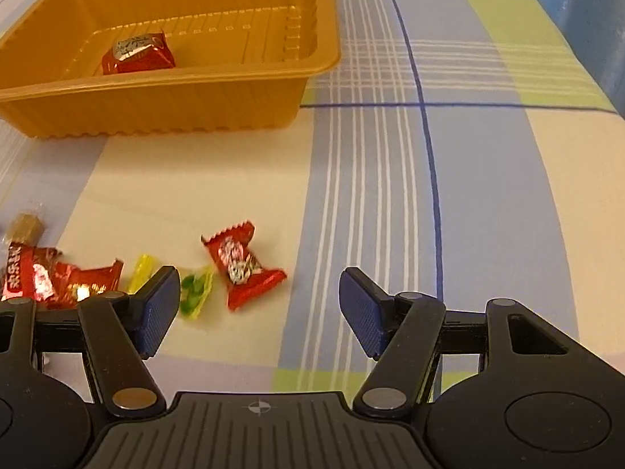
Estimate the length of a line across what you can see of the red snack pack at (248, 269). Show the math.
Actual span ≈ 3.6 cm
Edge pixels: (232, 227), (259, 296)
Span in the image = √((259 - 232)² + (296 - 227)²) = 74 px
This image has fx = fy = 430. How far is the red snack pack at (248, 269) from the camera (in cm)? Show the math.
Distance from the camera = focal length × actual span / span in the image = 430 × 3.6 / 74 = 20.9 cm
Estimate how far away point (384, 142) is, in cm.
25.6
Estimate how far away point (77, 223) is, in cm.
25.3
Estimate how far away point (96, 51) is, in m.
0.381
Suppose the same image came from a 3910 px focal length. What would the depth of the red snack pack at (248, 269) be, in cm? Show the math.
Distance from the camera = focal length × actual span / span in the image = 3910 × 3.6 / 74 = 190.2 cm
